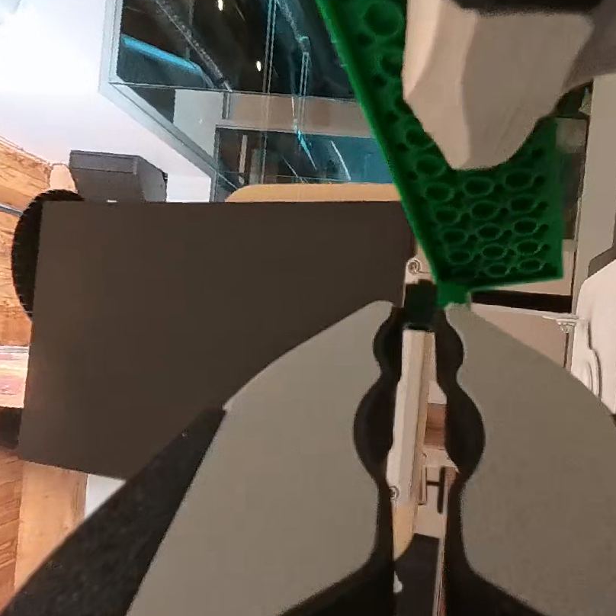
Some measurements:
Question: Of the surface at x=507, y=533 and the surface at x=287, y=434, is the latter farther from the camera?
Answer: yep

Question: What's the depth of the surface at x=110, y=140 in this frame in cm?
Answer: 379.1 cm

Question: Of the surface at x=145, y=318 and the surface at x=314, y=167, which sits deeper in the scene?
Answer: the surface at x=314, y=167

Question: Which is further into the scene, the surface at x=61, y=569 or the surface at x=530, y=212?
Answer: the surface at x=530, y=212

